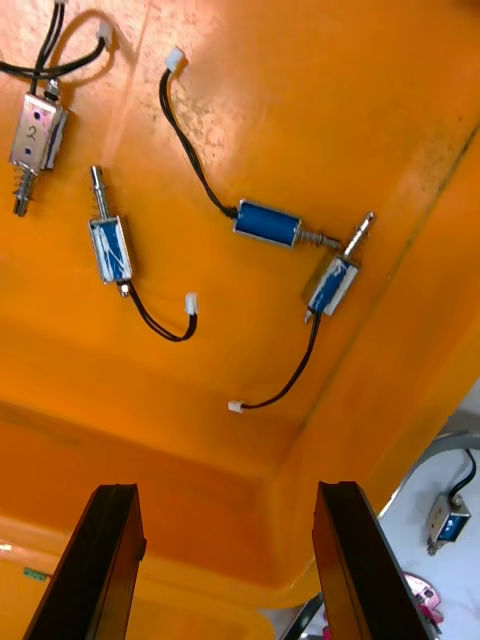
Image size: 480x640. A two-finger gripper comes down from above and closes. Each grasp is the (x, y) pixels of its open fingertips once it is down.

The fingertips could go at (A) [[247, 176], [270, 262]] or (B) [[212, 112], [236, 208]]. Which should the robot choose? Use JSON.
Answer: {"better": "A", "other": "too_narrow"}

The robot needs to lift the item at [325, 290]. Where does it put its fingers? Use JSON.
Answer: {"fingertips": [[258, 270], [327, 196]]}

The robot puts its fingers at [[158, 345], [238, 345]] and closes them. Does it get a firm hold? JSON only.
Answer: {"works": false, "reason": "slips"}

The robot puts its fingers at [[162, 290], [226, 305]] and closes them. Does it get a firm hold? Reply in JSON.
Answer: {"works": true}

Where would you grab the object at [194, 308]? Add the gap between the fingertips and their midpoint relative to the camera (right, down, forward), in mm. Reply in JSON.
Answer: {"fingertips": [[166, 297], [222, 305]], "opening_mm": 28, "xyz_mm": [-18, -4, 198]}

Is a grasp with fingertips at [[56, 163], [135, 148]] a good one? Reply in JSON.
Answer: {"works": false, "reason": "blocked"}

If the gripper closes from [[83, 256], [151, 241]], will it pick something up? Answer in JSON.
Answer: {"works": true}

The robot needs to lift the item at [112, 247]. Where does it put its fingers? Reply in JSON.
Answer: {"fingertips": [[73, 228], [149, 217]]}

